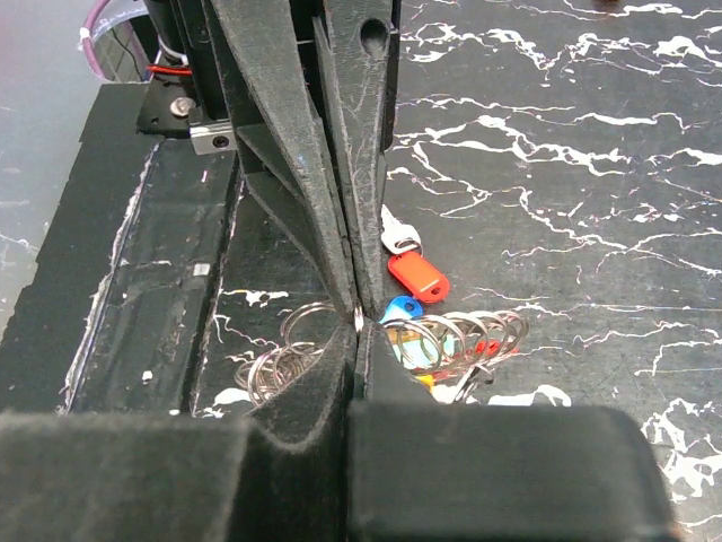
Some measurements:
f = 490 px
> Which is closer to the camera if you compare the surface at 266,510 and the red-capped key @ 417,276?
The surface at 266,510.
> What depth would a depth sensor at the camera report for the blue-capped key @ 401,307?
About 30.0 cm.
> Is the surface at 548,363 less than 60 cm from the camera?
Yes.
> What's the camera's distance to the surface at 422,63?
About 41.3 cm.
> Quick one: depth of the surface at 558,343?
About 28.9 cm.
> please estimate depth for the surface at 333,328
About 30.3 cm.
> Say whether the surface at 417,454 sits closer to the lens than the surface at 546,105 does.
Yes.
